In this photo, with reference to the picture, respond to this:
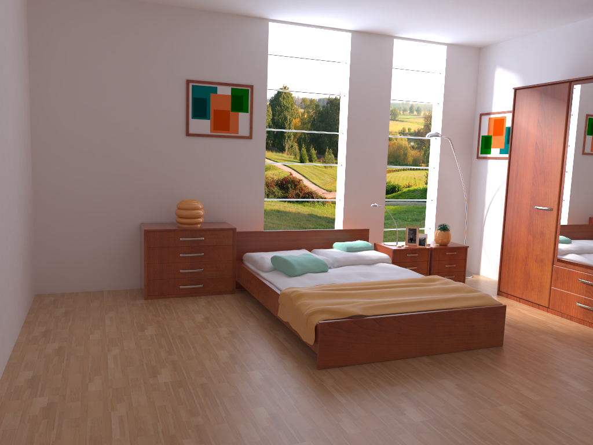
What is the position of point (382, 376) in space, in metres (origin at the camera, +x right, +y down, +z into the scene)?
(0.51, 0.91, 3.04)

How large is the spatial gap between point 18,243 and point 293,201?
14.4 feet

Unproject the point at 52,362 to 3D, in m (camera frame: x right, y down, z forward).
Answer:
(-1.46, 0.84, 3.09)

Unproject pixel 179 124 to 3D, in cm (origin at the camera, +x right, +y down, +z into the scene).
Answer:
(-109, -91, 479)

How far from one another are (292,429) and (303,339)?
2.80 ft

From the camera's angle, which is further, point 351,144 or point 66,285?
point 351,144

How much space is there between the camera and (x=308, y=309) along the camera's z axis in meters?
3.30

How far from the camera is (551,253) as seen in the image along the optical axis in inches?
175

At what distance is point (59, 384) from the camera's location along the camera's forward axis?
110 inches

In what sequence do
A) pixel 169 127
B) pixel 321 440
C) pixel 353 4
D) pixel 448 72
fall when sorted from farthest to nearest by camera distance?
pixel 448 72 > pixel 169 127 > pixel 353 4 > pixel 321 440

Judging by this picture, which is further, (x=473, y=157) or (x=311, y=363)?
(x=473, y=157)

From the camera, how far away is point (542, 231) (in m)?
4.54

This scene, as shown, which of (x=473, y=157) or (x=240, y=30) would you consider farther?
(x=473, y=157)

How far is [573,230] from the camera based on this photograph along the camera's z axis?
4240 mm

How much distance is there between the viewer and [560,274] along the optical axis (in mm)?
4377

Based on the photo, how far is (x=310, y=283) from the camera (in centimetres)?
396

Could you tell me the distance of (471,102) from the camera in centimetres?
594

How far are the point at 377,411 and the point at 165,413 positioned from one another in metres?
1.06

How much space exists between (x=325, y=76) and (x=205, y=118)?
306 cm

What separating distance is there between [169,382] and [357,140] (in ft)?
11.2

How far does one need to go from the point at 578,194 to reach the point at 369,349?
2.32 m

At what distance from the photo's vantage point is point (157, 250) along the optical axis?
446 cm

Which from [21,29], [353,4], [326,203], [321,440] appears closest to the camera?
[321,440]
